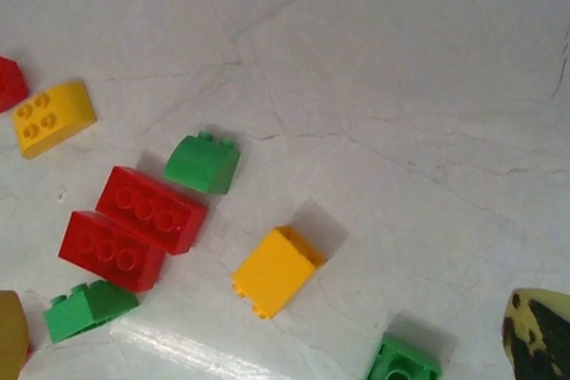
Suppose I mirror this picture across its horizontal axis. Would the green brick located at (95, 304) then appear on the right or left?
left
If the gripper slid straight sideways into the green brick located at (95, 304), which side of the green brick located at (95, 304), as the camera sees it, would take the hit, right or left?
right
